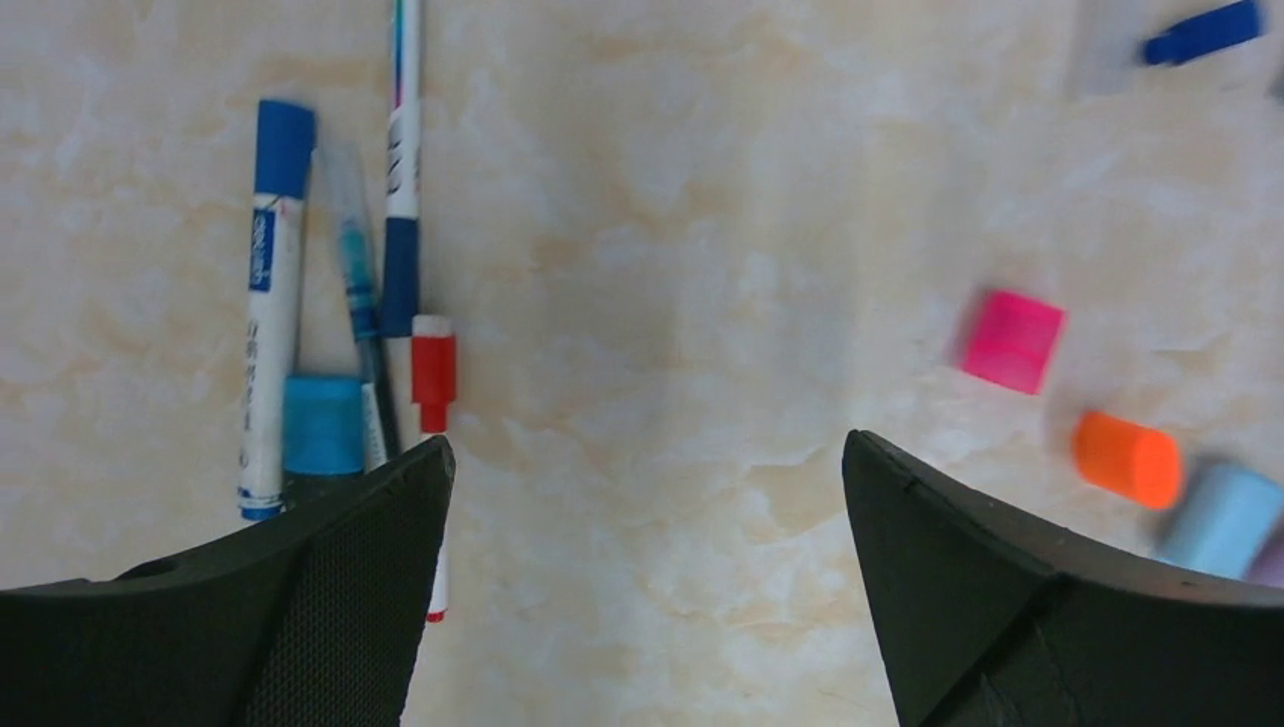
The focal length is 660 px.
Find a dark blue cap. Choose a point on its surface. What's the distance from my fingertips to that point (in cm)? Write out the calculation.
Where the fingertips would meet: pixel (652, 448), depth ≈ 14.9 cm
Dark blue cap: pixel (286, 120), depth ≈ 21.4 cm
Forward = object depth - fingertip depth = 21.4 - 14.9 = 6.5 cm
Right of the fingertips ≈ -12.1 cm
Down from the fingertips ≈ -9.9 cm
Distance = sqrt(forward^2 + right^2 + down^2) = sqrt(6.5^2 + (-12.1)^2 + (-9.9)^2) = 16.9 cm
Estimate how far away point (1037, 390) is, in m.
0.222
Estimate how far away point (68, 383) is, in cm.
23.5
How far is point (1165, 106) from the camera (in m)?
0.222
